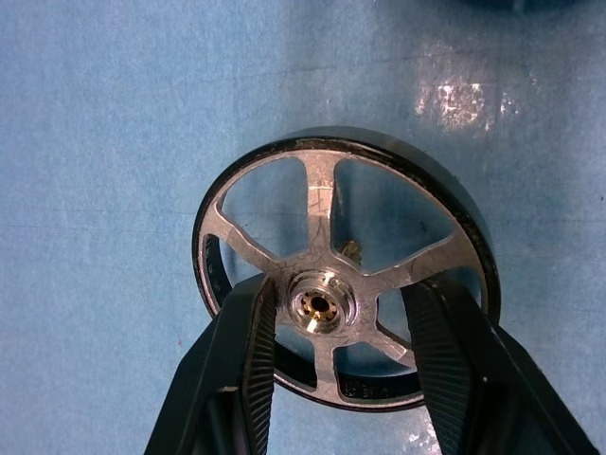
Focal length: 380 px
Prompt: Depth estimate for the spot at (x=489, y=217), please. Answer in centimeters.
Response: About 10.5cm.

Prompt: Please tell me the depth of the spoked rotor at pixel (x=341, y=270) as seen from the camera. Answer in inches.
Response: About 3.9in.

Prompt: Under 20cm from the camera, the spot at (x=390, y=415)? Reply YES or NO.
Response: YES.

